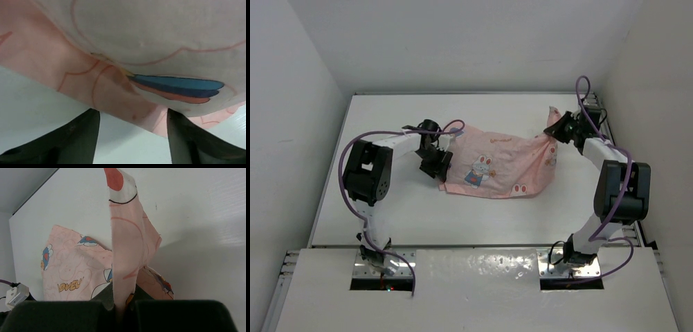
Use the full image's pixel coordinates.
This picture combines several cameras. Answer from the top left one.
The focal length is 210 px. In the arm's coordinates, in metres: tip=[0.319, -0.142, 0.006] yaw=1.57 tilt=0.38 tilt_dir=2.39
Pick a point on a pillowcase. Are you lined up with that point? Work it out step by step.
Pillowcase: at (155, 24)
Where the gripper would land: (131, 111)
Offset right in the picture ≈ -0.003 m
Offset up in the picture ≈ 0.079 m
Picture right, in the arm's axes = (cos(yaw), sin(yaw)) = (cos(1.57), sin(1.57)) = (0.001, 1.000)
Picture up, in the arm's axes = (-sin(yaw), cos(yaw)) = (-1.000, 0.001)
Move = offset right * picture right + offset up * picture up = -0.003 * (0.001, 1.000) + 0.079 * (-1.000, 0.001) = (-0.079, -0.003) m
Goal = tip + move = (0.319, -0.142) + (-0.079, -0.003) = (0.240, -0.145) m
Distance to move = sqrt((-0.079)^2 + (-0.003)^2) = 0.079 m
Lined up (within 0.02 m)? 0.079 >= 0.02, so no
